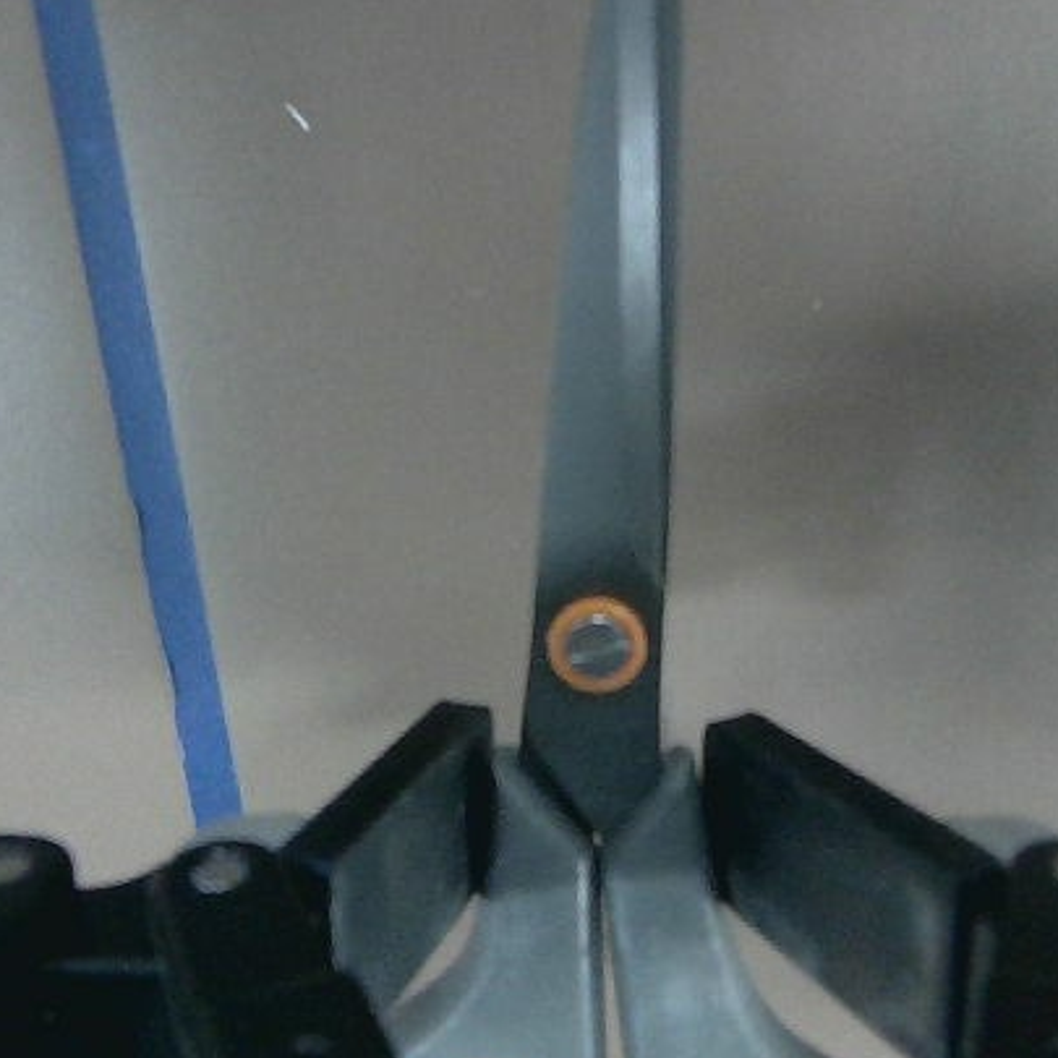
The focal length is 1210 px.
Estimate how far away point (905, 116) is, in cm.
18.9
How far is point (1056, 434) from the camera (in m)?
0.198
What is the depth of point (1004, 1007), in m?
0.085
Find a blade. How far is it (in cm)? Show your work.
Position in the image: (589, 740)
Edges: (560, 325), (672, 329)
Apparent size = √((672 − 560)² + (329 − 325)²) = 112 px
Actual size ≈ 1.3 cm
Depth = focal length × actual size / apparent size = 1210 × 1.3 / 112 = 14.0 cm
